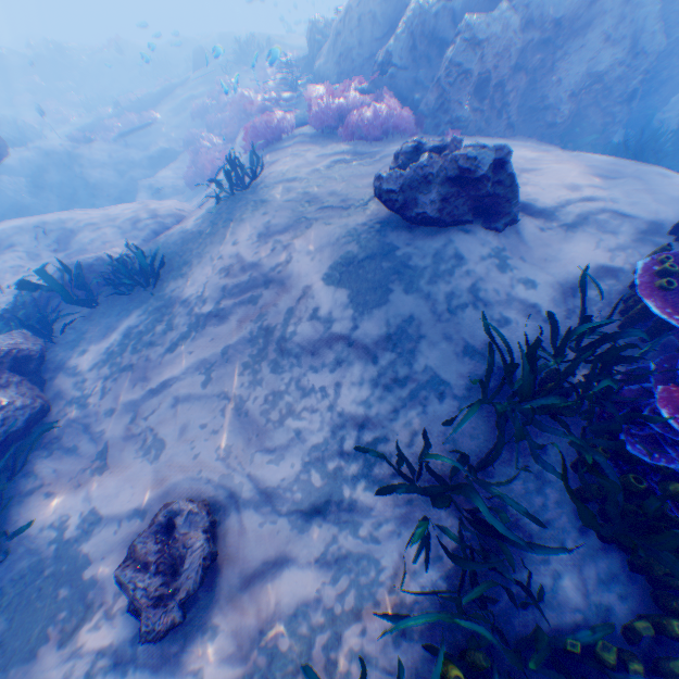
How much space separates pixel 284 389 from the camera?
15.3ft

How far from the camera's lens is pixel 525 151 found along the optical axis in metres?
7.05

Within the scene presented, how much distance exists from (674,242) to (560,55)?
22.7ft

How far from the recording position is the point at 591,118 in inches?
381

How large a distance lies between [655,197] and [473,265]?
3.60 meters

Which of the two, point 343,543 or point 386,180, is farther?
point 386,180

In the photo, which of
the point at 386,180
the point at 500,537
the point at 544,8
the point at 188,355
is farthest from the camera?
the point at 544,8

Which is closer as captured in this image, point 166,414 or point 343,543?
point 343,543

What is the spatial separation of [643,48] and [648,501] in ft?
38.8

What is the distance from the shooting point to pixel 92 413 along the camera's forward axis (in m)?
5.47

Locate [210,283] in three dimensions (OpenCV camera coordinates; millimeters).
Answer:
(-2252, -985, 6040)

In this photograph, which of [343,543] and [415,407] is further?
[415,407]

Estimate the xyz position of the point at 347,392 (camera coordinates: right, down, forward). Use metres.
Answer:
(0.10, 0.68, 4.44)

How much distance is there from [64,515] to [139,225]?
7351 millimetres

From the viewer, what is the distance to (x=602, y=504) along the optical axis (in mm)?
3519

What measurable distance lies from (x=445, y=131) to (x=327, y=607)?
9901 millimetres

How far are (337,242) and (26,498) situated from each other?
574 centimetres

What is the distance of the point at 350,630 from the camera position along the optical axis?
3331mm

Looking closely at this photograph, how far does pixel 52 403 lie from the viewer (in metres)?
5.85

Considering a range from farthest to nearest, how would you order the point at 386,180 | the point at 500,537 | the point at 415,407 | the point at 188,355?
the point at 188,355, the point at 386,180, the point at 415,407, the point at 500,537

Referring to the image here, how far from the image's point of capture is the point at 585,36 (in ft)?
28.2

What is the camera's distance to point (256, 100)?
12417 mm

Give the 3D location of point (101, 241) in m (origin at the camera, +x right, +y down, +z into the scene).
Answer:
(-6.27, -2.58, 9.11)
